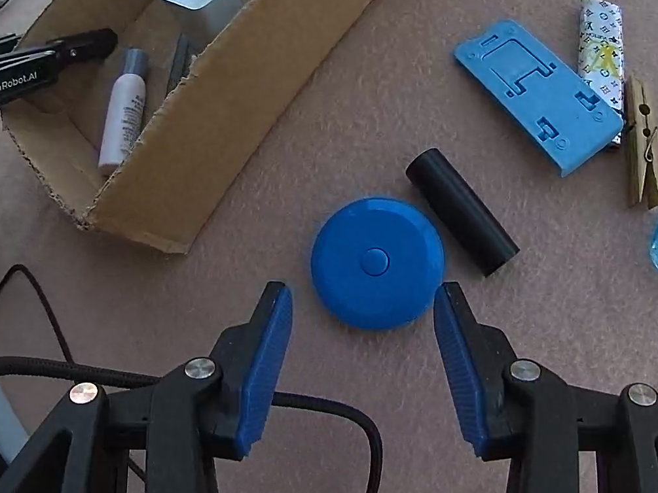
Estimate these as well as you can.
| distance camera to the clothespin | 5.6 inches. |
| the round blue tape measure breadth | 1.9 inches. |
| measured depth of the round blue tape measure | 5.7 inches. |
